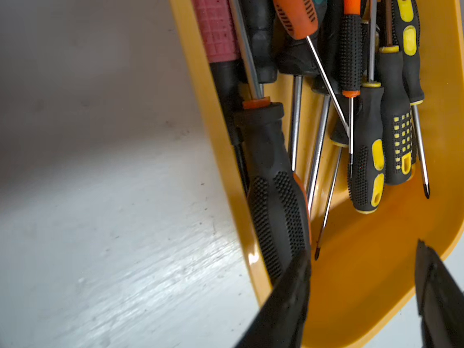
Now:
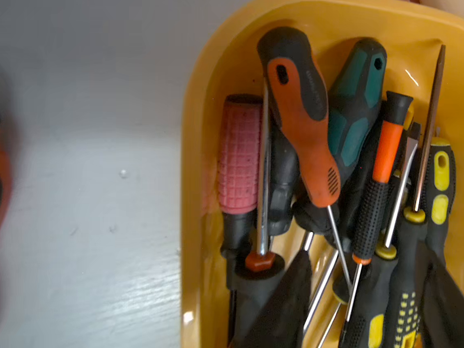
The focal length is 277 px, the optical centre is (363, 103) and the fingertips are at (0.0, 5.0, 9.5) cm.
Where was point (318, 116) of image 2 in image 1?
out of view
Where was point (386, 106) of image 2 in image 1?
out of view
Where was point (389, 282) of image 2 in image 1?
[380, 110]
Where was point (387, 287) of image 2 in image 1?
[379, 114]
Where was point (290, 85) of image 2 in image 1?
out of view
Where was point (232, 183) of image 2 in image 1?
[207, 27]
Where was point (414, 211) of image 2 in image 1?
[388, 45]
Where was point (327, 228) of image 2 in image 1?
[313, 67]
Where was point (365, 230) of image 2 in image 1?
[348, 65]
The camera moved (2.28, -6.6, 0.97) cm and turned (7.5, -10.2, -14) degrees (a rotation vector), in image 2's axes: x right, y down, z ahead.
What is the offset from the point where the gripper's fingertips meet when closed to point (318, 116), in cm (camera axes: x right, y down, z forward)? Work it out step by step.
Same point in image 1: out of view, so can't triangulate
Depth ≈ 12.4 cm
Right of the camera = (x − centre x) × depth ÷ focal length = (318 − 363) × 12.4 ÷ 277 = -2.0 cm
Down from the camera = (y − centre y) × depth ÷ focal length = (116 − 103) × 12.4 ÷ 277 = 0.6 cm
Offset = (right, down, depth) − fingertips = (-2.0, 0.6, 12.4) − (0.0, 5.0, 9.5) = (-2.0, -4.4, 2.9) cm
Is that point where the fingertips would close? no
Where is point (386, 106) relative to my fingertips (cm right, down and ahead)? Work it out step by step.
Same point in image 1: out of view, so can't triangulate
Depth ≈ 15.8 cm
Right of the camera = (x − centre x) × depth ÷ focal length = (386 − 363) × 15.8 ÷ 277 = 1.3 cm
Down from the camera = (y − centre y) × depth ÷ focal length = (106 − 103) × 15.8 ÷ 277 = 0.2 cm
Offset = (right, down, depth) − fingertips = (1.3, 0.2, 15.8) − (0.0, 5.0, 9.5) = (1.3, -4.8, 6.3) cm
Is that point where the fingertips would close? no
